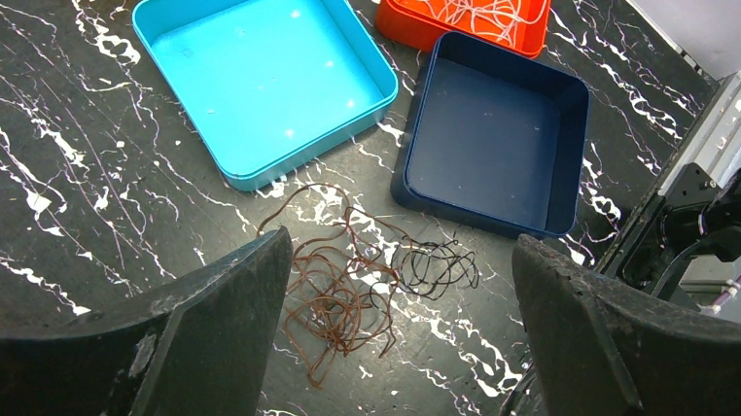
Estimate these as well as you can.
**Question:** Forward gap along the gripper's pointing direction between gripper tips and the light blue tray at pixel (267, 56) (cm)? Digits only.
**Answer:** 30

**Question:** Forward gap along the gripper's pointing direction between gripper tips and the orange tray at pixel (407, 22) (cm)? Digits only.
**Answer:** 34

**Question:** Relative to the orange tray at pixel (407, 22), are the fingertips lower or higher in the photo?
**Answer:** lower

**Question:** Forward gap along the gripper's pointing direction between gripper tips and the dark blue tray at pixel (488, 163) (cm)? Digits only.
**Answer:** 24

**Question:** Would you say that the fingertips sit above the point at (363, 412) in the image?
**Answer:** yes

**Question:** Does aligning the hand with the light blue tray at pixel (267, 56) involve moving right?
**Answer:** no

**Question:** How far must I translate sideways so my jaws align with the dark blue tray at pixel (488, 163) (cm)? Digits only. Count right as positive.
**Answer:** 10

